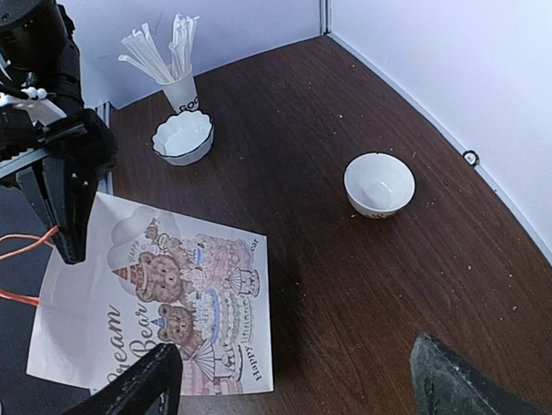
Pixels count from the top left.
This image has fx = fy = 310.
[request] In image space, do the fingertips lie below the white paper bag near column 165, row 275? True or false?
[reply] True.
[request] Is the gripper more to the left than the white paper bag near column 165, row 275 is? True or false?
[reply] False
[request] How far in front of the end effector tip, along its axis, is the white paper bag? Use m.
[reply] I'd say 0.178 m.
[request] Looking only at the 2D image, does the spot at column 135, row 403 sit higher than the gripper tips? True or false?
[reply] False.
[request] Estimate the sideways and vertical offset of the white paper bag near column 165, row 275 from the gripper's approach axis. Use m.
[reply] The gripper should go 0.136 m left and 0.112 m down.
